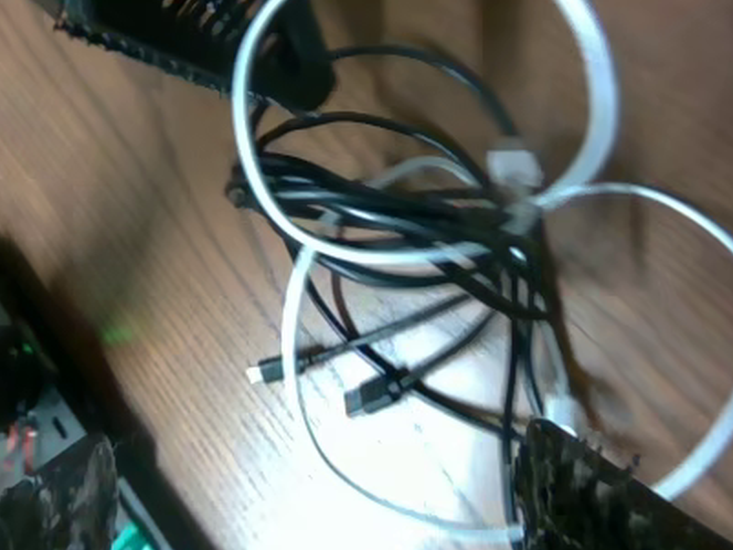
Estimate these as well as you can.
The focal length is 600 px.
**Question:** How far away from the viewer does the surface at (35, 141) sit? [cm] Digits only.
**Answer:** 38.1

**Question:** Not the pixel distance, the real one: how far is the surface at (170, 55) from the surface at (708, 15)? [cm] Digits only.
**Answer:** 19.4

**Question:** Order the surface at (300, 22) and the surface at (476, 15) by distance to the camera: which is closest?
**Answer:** surface at (300, 22)

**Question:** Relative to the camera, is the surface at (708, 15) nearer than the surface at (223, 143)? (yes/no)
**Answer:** yes

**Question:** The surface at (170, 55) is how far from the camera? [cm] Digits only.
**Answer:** 15.2

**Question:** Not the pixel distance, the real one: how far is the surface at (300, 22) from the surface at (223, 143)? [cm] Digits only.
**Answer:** 15.9

